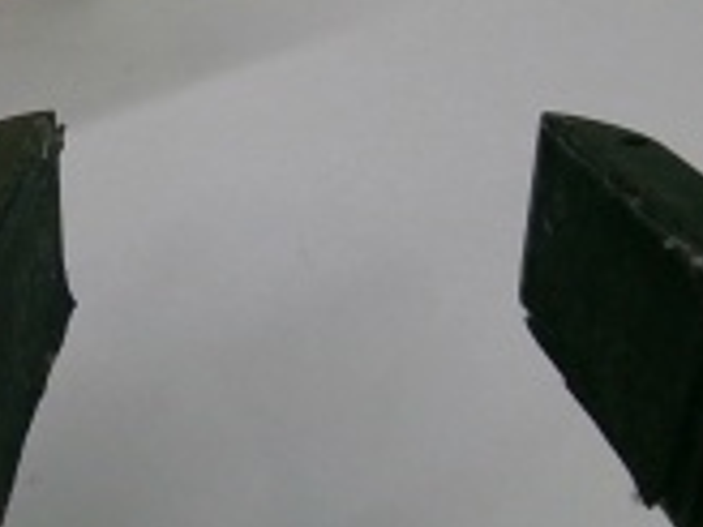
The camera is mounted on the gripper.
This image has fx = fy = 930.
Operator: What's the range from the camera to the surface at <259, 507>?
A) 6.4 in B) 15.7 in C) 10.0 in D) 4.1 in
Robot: A) 6.4 in
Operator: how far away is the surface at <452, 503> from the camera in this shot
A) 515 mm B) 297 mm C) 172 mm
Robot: C) 172 mm
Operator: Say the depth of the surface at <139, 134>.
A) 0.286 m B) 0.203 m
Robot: B) 0.203 m
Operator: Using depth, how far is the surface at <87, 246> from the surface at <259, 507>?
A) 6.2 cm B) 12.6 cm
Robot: A) 6.2 cm
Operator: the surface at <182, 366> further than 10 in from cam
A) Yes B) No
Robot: B) No
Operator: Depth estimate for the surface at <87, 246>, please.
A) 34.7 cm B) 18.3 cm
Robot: B) 18.3 cm
